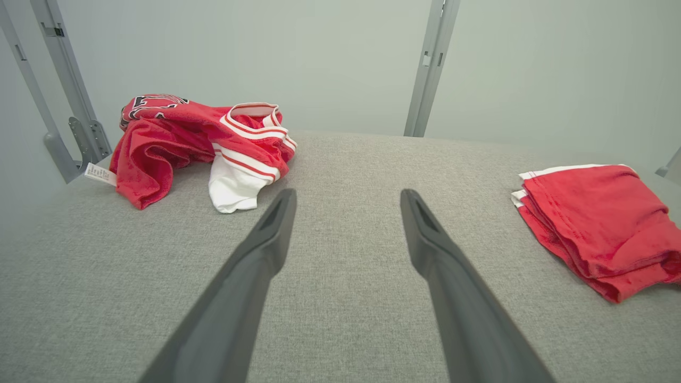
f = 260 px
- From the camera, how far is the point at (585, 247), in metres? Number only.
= 0.234
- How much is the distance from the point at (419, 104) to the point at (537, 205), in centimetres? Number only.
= 50.8
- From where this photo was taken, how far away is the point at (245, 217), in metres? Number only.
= 0.261
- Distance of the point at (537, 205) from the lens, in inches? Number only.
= 11.6
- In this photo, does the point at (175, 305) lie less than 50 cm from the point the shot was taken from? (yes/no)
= Yes.
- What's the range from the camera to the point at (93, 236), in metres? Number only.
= 0.227
